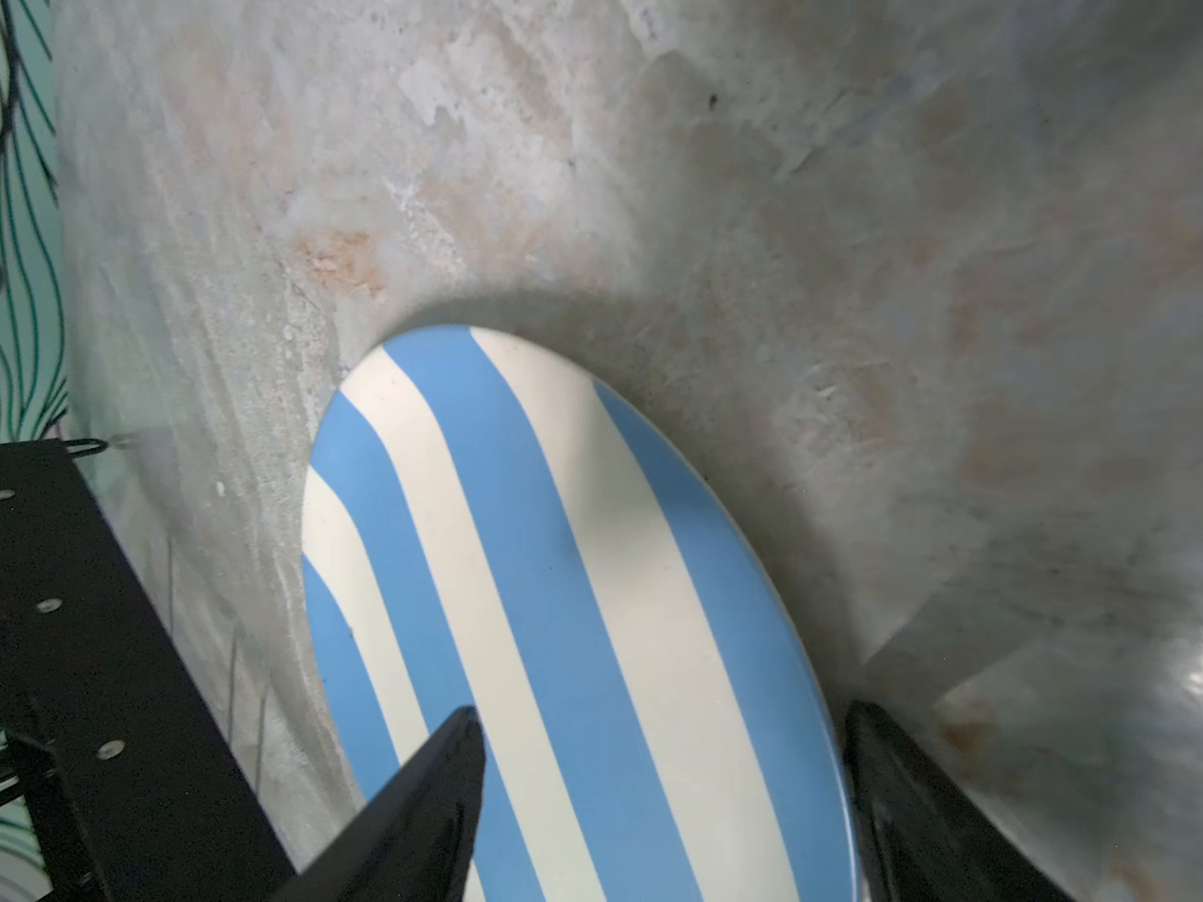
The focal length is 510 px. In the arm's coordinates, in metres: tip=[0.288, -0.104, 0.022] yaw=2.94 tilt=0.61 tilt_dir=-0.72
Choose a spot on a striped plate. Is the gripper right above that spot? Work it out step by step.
Striped plate: at (534, 574)
Going straight down, the gripper lands at: (700, 684)
Offset right in the image ≈ -0.048 m
Offset up in the image ≈ 0.013 m
Image right, in the arm's axes = (cos(yaw), sin(yaw)) = (cos(2.94), sin(2.94)) = (-0.980, 0.200)
Image up, in the arm's axes = (-sin(yaw), cos(yaw)) = (-0.200, -0.980)
Move = offset right × image right + offset up × image up = -0.048 × (-0.980, 0.200) + 0.013 × (-0.200, -0.980) = (0.044, -0.022) m
Target = tip + move = (0.288, -0.104) + (0.044, -0.022) = (0.332, -0.126) m
Length of the move = √(0.044² + (-0.022)²) = 0.049 m
Lined up (within 0.02 m)? 0.049 ≥ 0.02, so no
